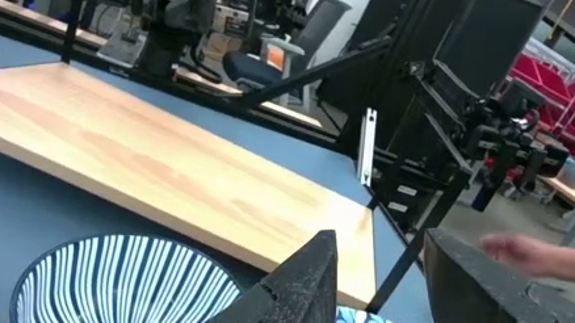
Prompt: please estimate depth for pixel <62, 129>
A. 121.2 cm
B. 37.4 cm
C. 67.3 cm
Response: B.

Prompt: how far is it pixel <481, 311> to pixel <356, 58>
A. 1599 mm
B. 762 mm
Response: B.

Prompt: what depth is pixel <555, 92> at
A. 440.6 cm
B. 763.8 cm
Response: A.

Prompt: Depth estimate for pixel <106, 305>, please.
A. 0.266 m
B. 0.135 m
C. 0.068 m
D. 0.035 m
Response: A.

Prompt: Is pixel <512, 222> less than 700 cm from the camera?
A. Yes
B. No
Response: A.

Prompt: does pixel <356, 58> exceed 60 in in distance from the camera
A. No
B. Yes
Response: A.

